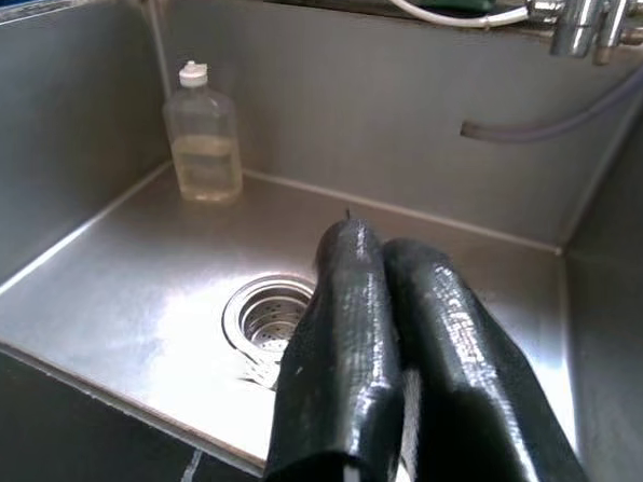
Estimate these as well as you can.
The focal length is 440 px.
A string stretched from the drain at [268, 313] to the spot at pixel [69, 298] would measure 194 millimeters.
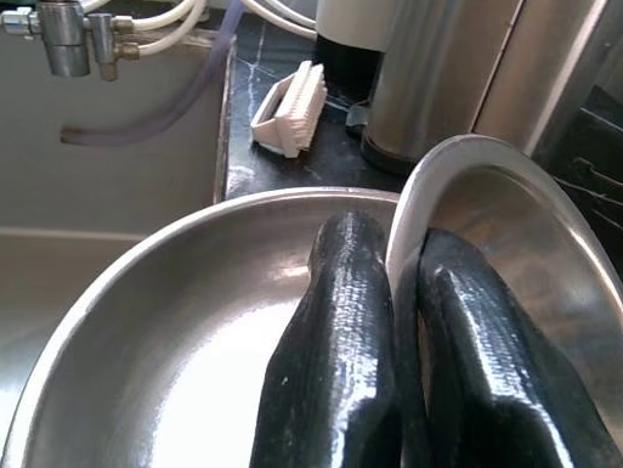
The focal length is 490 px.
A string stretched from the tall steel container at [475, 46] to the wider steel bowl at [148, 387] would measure 207 millimeters.
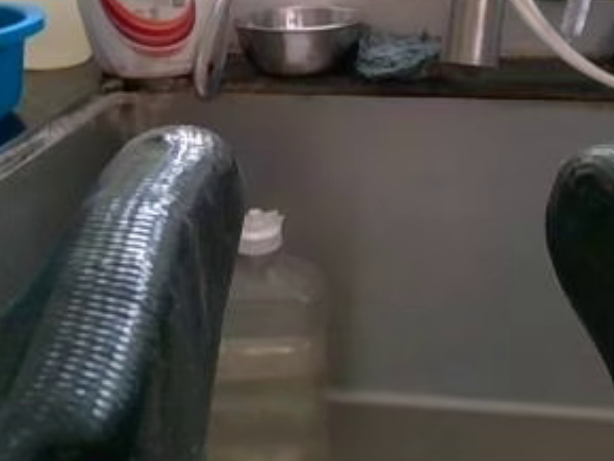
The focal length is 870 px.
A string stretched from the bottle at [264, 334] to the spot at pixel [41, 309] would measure 456 millimeters.
